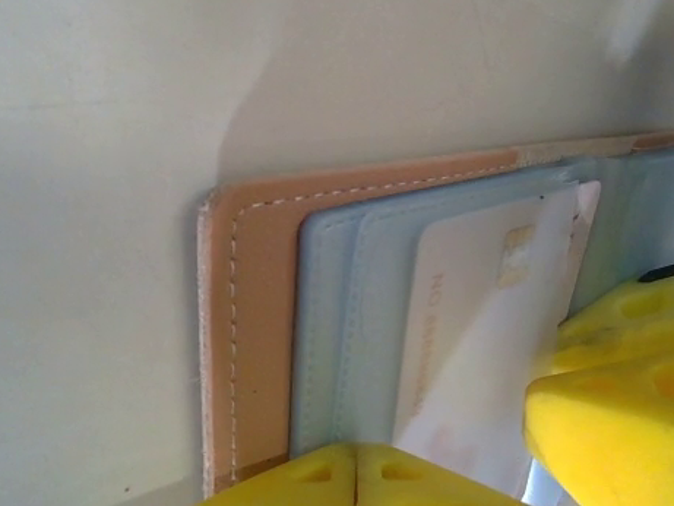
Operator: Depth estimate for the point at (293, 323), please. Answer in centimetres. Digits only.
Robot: 7.8
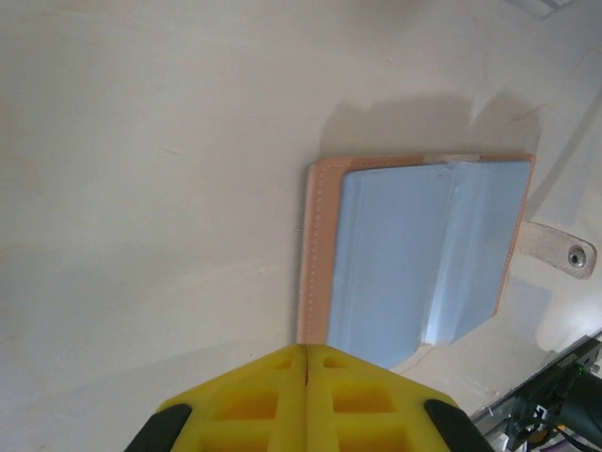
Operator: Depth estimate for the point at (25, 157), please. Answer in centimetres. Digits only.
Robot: 8.0
